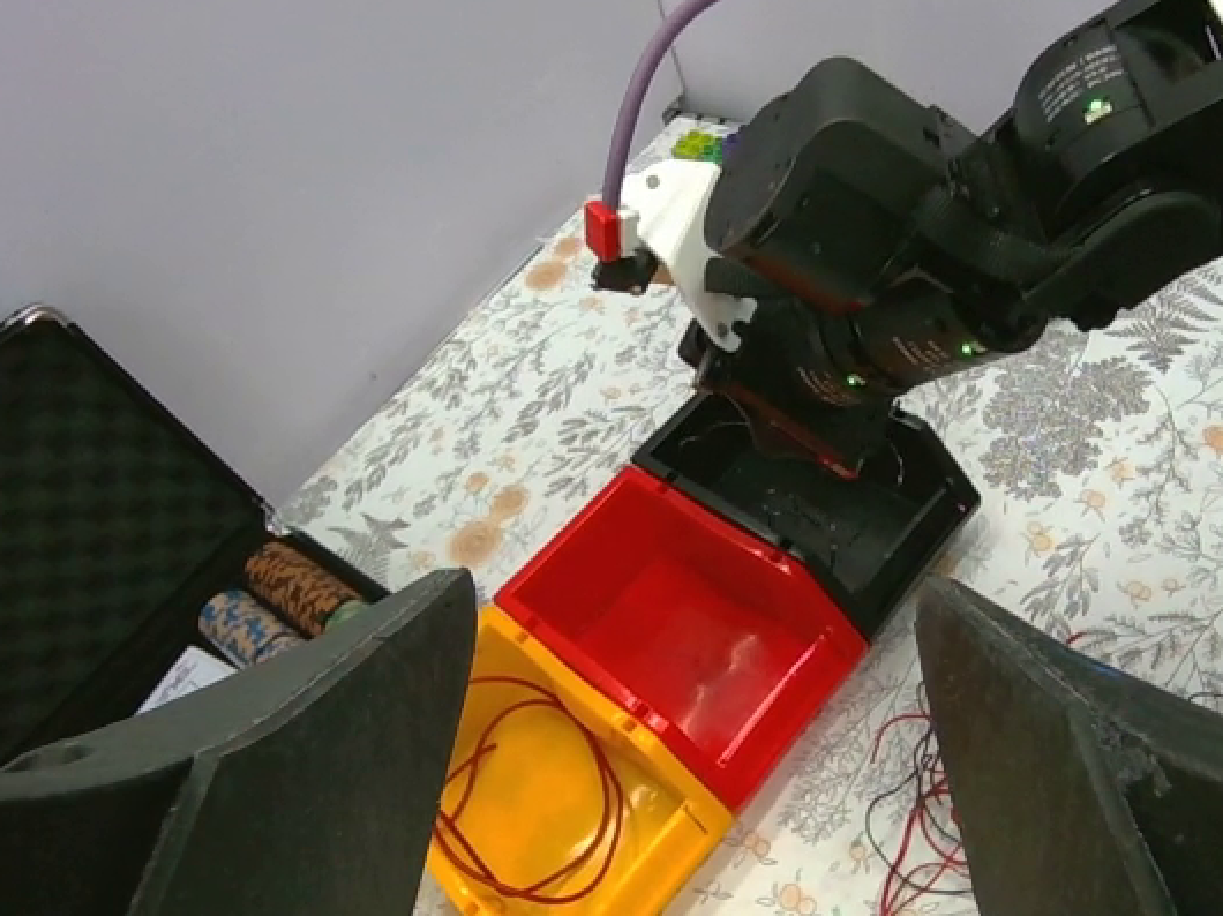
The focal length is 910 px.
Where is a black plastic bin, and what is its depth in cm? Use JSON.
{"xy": [868, 536], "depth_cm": 59.0}
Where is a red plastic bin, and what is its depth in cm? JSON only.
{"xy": [672, 610], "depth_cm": 59.0}
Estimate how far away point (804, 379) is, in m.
0.378
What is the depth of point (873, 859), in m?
0.476
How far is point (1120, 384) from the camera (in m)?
0.622
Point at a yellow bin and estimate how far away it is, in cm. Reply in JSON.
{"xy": [529, 817], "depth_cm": 52.7}
